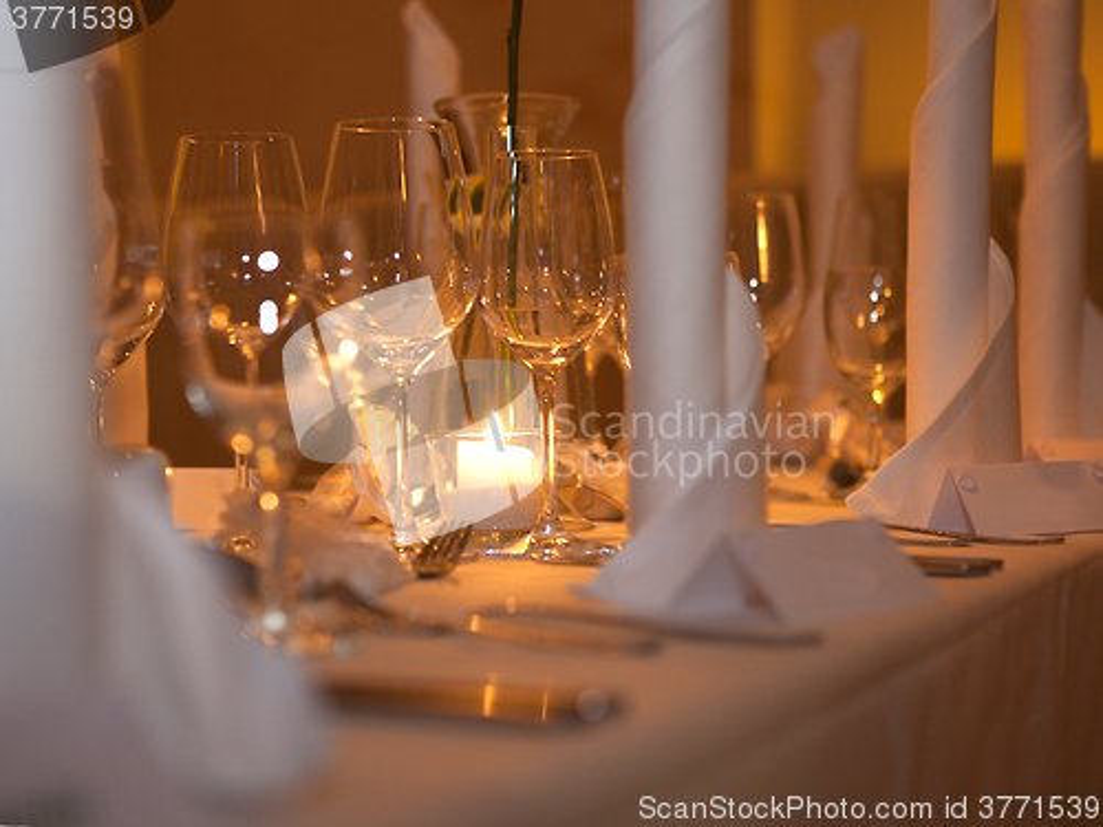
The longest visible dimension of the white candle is five centimetres.
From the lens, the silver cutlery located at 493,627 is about seventy-four centimetres away.
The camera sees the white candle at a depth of ninety-seven centimetres.
